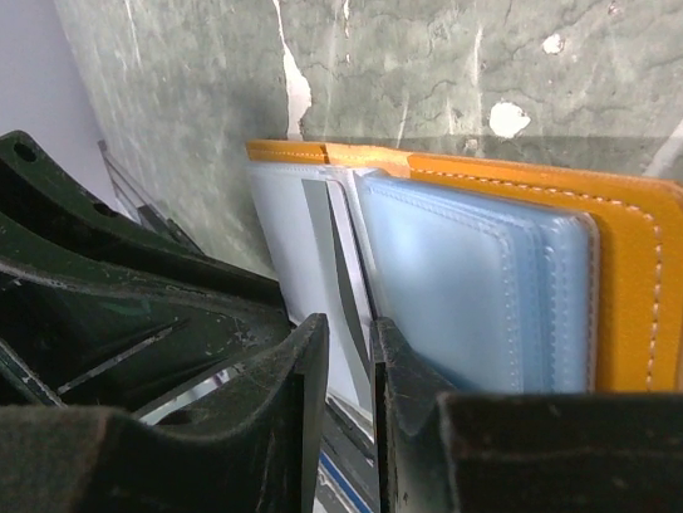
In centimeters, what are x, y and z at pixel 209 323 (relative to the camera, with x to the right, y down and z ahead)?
(-4.7, 2.4, 17.7)

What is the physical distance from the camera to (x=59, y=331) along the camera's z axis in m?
0.17

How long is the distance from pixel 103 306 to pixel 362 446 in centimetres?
11.9

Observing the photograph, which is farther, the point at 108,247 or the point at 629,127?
the point at 108,247

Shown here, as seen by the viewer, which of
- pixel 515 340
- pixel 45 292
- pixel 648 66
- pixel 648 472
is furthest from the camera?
pixel 45 292

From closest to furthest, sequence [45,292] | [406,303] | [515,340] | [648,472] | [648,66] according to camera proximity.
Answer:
[648,472], [648,66], [515,340], [406,303], [45,292]

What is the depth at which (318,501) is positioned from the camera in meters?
0.31

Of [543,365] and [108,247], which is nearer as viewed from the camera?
[543,365]

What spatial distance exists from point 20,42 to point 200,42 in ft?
1.48

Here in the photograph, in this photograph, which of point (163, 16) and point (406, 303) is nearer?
point (406, 303)

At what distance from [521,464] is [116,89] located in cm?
44.4

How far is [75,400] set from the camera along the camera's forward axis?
0.17 meters

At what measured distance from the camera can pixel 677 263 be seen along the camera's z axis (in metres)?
0.06

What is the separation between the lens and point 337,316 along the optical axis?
0.16 m

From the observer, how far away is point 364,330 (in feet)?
0.49

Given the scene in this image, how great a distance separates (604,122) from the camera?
71 millimetres

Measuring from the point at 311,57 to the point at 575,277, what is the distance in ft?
0.32

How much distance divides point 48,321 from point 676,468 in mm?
188

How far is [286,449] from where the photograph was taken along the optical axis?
75mm

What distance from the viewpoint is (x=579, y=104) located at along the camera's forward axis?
2.92 inches

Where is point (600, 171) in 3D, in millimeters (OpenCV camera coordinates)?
(40, -13, 75)

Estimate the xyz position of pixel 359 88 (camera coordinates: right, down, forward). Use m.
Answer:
(0.005, -0.041, 0.121)

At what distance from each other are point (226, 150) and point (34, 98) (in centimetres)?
45.7
